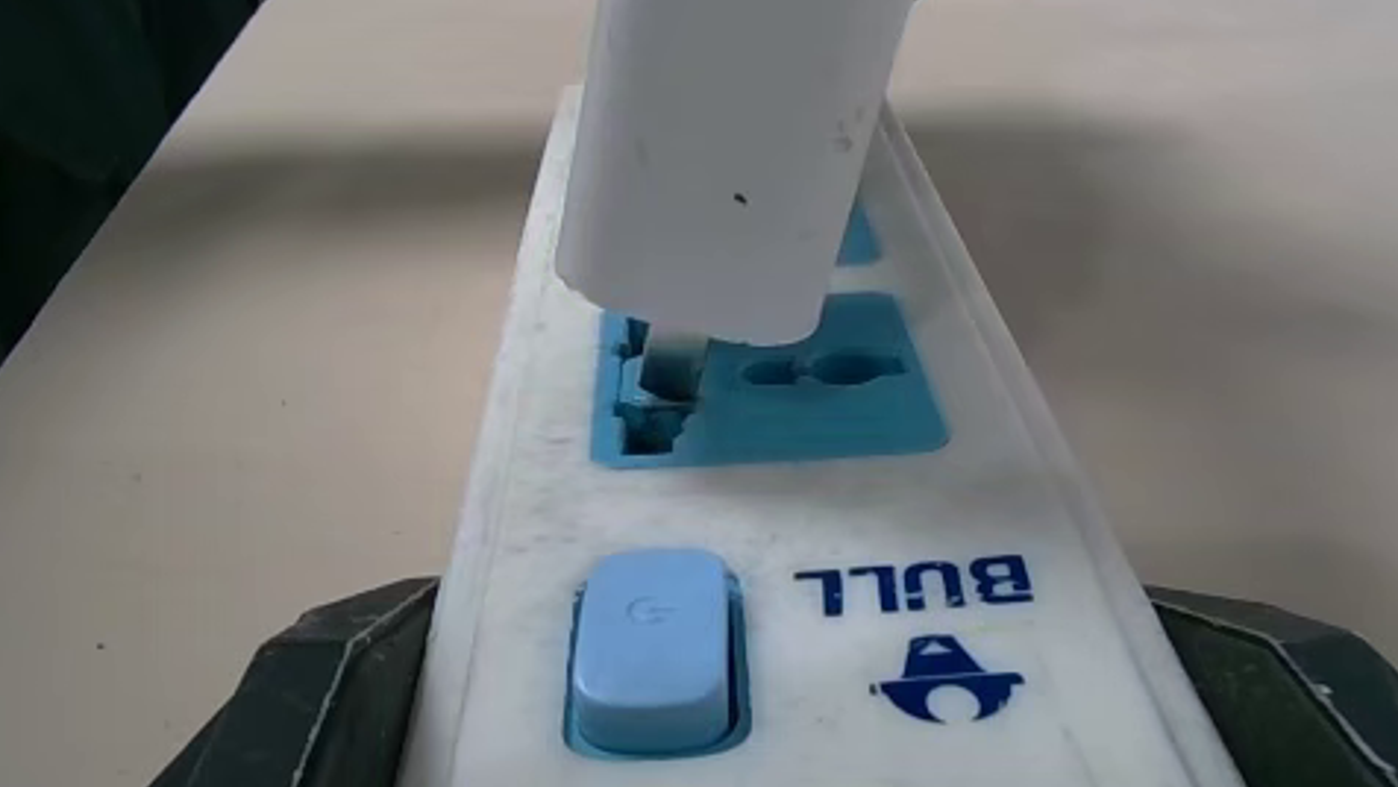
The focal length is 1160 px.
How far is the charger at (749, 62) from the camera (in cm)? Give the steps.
Physical size ≈ 2.0 cm
Endpoints: (590, 36), (885, 85)
Size in pixels = √((885 - 590)² + (85 - 36)²) = 299 px
Depth = focal length × physical size / size in pixels = 1160 × 2.0 / 299 = 7.8 cm
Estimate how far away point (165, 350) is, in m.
0.21
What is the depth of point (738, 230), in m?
0.08
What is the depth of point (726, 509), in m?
0.09
